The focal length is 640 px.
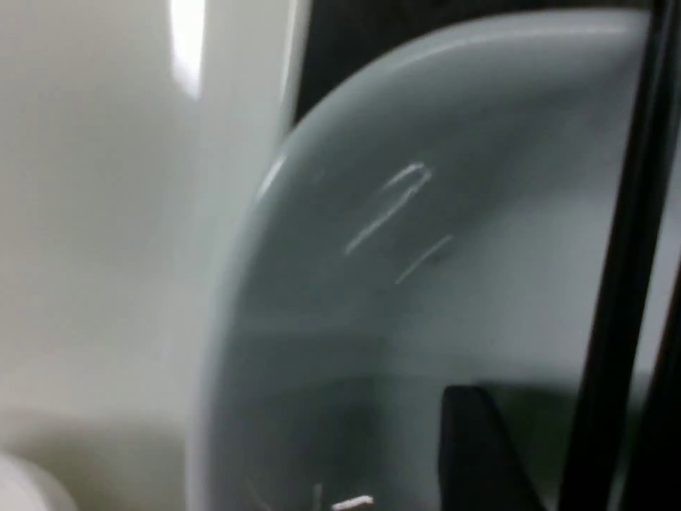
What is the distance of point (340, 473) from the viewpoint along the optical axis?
121mm

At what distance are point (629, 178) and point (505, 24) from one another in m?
0.030

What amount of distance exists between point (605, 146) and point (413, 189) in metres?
0.032

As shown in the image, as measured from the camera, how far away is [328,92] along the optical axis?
0.350 ft

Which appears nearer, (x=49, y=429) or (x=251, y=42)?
(x=251, y=42)

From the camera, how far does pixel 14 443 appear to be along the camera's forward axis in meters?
0.132

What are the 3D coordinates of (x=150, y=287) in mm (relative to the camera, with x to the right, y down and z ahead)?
(-36, 6, 120)

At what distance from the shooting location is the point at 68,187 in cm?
11.7

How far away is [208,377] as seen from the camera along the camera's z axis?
0.364 ft

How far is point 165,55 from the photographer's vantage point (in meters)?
0.108

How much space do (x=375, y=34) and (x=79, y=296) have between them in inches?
2.85

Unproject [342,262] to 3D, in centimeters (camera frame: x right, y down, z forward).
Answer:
(0.0, 0.1, 11.3)

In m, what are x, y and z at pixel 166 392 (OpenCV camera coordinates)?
(-0.034, 0.027, 0.127)

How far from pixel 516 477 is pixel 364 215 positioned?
0.049 metres

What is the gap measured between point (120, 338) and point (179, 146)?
3.9 cm

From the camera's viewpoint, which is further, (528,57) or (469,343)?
(469,343)

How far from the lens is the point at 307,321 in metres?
0.114

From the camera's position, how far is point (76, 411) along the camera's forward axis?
0.129 meters

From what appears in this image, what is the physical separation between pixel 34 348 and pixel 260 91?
6.7 centimetres

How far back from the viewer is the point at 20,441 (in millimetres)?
132
